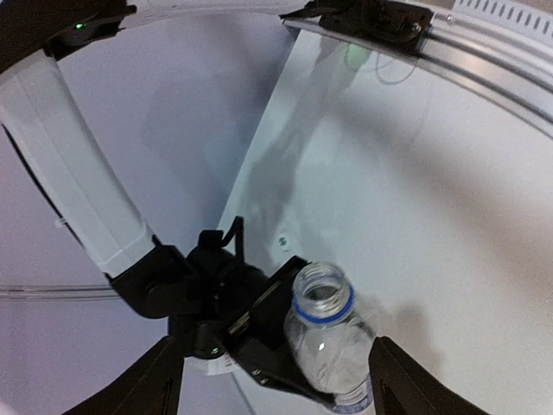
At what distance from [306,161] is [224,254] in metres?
0.226

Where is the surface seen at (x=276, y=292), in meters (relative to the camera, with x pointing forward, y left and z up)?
(0.224, -0.001, -0.071)

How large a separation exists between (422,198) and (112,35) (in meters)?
0.356

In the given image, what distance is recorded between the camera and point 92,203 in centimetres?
19.2

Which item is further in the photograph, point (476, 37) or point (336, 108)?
point (336, 108)

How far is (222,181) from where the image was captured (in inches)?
26.70

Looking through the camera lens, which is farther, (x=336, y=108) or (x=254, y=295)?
(x=336, y=108)

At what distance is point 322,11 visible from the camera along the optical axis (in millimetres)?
298

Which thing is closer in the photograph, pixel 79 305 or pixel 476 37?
pixel 476 37

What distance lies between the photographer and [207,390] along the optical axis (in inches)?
23.00

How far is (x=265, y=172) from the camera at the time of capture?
53.5 centimetres

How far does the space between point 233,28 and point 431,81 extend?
0.366 m

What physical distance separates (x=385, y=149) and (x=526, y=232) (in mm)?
196

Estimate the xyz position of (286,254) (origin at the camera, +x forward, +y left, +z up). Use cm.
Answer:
(48.4, -2.0, -8.6)

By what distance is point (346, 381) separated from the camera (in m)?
0.154

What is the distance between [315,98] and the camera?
0.444 m

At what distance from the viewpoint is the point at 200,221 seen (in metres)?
0.720

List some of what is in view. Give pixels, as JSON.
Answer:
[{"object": "clear bottle", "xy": [333, 350]}, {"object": "blue ring", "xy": [324, 319]}]
